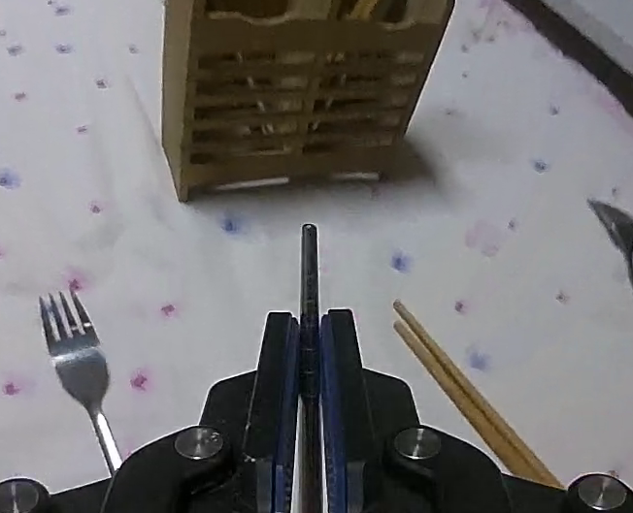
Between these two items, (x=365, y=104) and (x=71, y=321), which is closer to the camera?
(x=71, y=321)

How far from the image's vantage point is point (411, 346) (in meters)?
0.30

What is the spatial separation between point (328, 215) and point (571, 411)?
0.586 feet

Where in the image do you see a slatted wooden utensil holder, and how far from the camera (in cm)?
(307, 93), 31.2 cm

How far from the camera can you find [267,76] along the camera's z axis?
293 mm

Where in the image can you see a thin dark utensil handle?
[310, 276]

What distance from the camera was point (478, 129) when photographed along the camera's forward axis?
17.83 inches

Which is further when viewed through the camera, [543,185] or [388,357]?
[543,185]

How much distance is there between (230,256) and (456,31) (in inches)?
15.52

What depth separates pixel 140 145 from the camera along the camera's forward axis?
1.169ft

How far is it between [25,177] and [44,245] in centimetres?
5.5

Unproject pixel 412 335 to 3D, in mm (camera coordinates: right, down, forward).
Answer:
(49, 41, 307)

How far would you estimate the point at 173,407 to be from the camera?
0.821 feet

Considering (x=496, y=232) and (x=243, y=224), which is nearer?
(x=243, y=224)

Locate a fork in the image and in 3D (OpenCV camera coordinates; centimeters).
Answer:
(79, 366), at (-10.4, 5.1, 24.9)

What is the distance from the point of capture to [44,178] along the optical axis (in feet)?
1.04

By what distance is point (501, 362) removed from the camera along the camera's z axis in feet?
1.01

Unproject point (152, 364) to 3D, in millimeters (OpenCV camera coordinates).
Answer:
(-73, 50, 262)

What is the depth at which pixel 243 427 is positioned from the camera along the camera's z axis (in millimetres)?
86

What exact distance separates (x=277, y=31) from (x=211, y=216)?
11.1 cm
